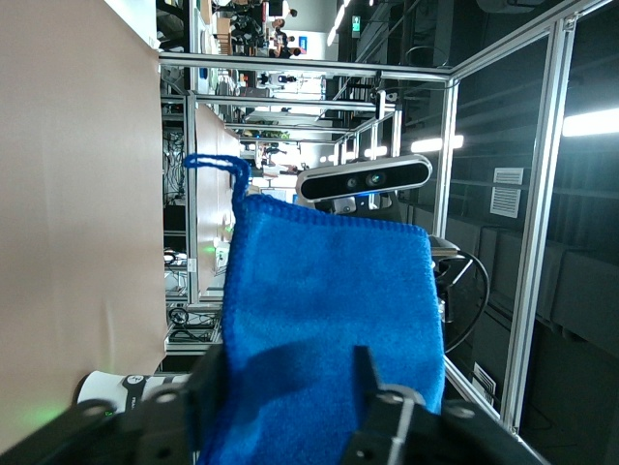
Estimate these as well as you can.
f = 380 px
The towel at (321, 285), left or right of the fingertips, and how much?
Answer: 0.014 meters to the right
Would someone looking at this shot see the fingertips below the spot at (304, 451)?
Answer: no
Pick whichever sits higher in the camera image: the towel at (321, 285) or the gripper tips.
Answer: the towel at (321, 285)
